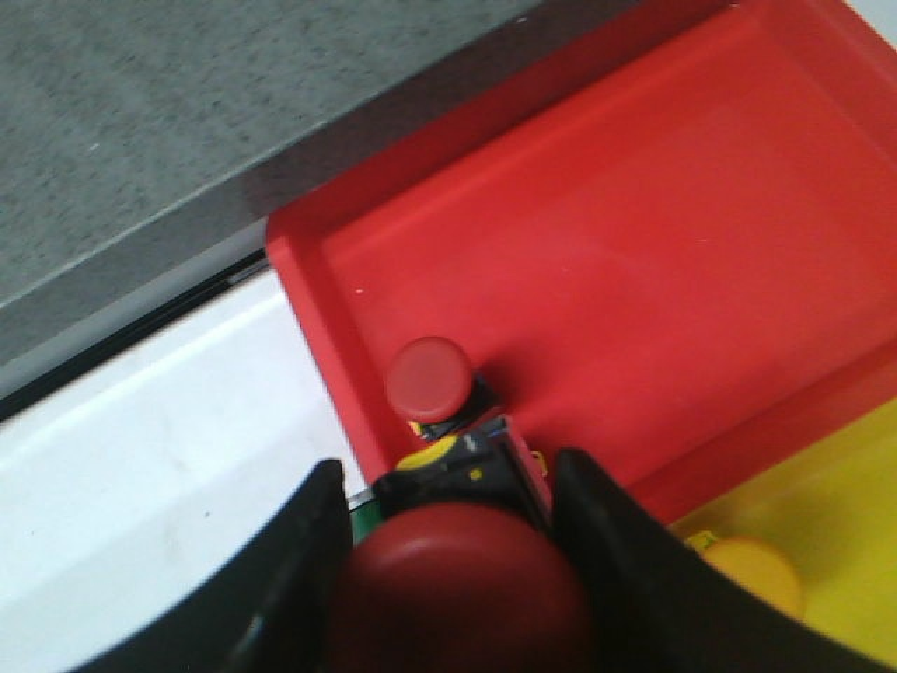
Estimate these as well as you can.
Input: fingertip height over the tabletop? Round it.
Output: 23 centimeters
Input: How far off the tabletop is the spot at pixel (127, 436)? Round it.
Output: 0 centimeters
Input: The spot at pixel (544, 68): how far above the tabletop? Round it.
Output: 4 centimeters
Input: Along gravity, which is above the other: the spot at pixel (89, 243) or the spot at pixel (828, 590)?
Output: the spot at pixel (89, 243)
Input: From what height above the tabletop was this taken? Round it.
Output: 35 centimeters
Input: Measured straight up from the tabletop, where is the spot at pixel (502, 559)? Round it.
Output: 25 centimeters
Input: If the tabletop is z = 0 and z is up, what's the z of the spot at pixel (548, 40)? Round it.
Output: 6 centimeters
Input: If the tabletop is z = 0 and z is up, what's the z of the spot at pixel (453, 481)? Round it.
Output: 22 centimeters
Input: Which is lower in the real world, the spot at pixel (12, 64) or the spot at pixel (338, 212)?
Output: the spot at pixel (338, 212)
